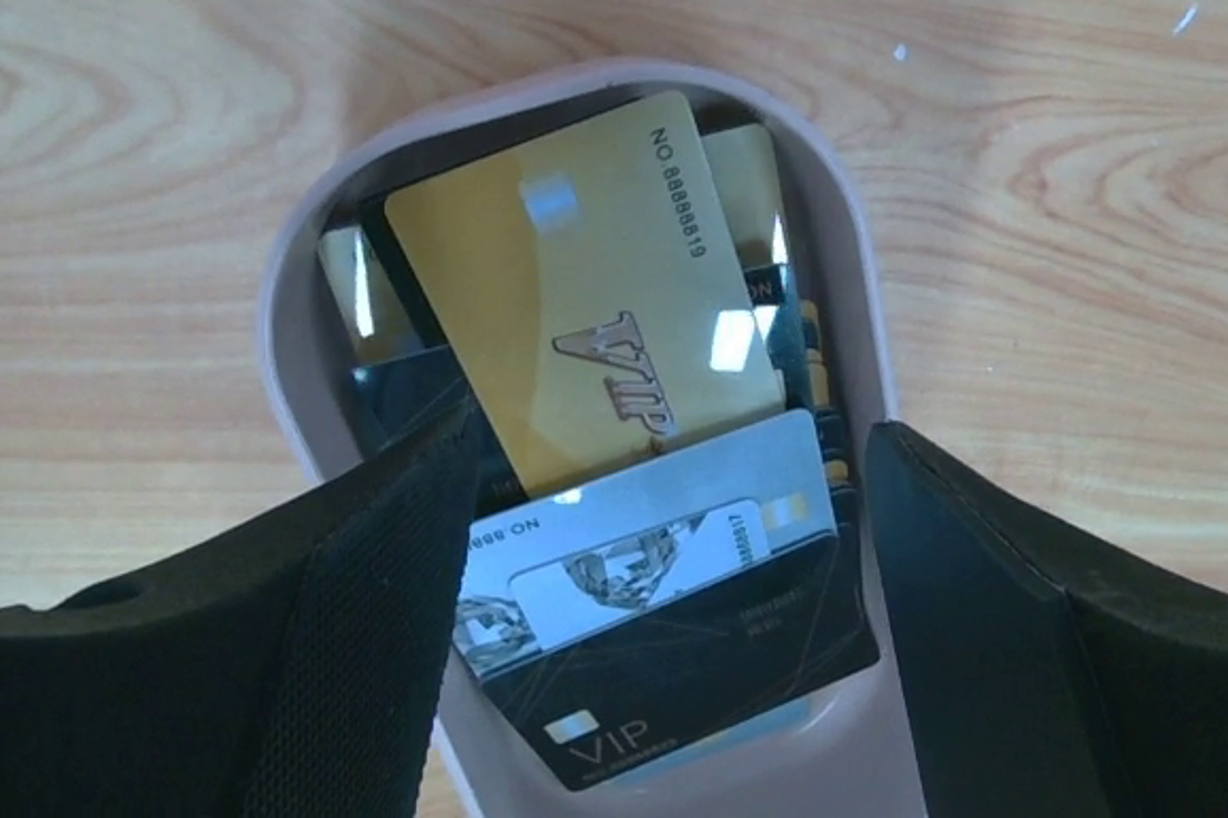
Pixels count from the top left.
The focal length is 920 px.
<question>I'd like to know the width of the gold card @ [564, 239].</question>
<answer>53 millimetres</answer>
